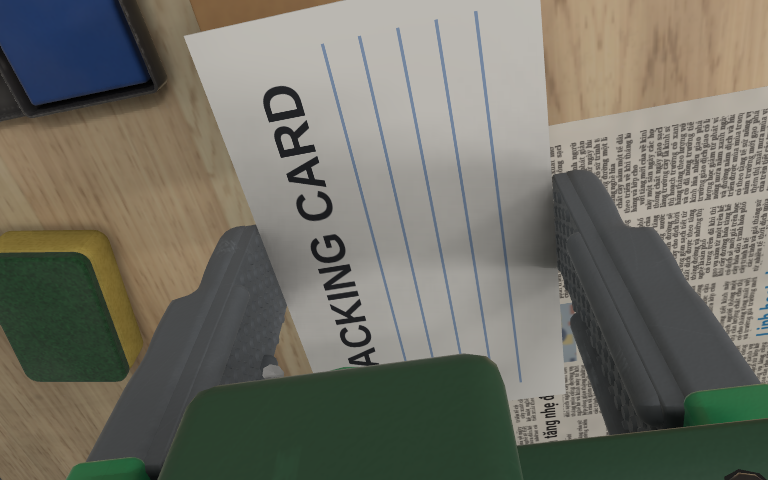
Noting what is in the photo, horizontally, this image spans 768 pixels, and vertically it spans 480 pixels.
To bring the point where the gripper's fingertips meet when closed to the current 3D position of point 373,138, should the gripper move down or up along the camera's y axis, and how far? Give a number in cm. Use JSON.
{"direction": "up", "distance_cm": 2.5}

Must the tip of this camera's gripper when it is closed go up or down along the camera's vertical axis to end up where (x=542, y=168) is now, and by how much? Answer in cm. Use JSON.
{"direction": "up", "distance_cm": 1.8}

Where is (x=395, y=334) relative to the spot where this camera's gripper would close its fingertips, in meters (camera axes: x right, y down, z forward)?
(-0.004, 0.027, 0.015)

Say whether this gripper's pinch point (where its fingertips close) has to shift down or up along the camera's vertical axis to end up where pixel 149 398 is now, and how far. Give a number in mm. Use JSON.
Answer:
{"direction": "down", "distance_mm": 28}

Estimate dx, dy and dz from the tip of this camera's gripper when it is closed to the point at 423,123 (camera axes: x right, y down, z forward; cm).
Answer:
(0.2, -2.8, -2.1)

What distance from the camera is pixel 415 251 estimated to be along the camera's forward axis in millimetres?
156

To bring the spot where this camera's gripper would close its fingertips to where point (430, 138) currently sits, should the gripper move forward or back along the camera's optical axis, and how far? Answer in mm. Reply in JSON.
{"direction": "back", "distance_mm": 19}

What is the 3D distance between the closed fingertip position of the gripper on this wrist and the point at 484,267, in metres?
0.02

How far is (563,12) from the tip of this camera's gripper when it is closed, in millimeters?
174

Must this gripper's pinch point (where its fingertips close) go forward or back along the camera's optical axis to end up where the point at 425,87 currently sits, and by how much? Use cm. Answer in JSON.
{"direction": "back", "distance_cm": 2.6}

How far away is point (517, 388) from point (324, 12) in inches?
4.89

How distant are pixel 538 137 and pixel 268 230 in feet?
0.24

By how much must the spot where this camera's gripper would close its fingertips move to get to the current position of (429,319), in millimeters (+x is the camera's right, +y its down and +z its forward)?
(6, 22, 11)

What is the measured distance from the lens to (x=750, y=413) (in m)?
0.08

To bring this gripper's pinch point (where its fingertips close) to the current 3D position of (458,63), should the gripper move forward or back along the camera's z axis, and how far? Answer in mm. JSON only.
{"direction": "back", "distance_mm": 29}

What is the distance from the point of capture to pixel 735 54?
0.28m

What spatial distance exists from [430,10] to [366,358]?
0.10 m

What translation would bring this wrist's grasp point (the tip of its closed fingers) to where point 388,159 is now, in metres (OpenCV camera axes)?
(-0.006, -0.020, -0.016)

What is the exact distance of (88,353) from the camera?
355mm

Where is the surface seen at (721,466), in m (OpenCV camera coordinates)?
(0.037, 0.025, 0.064)
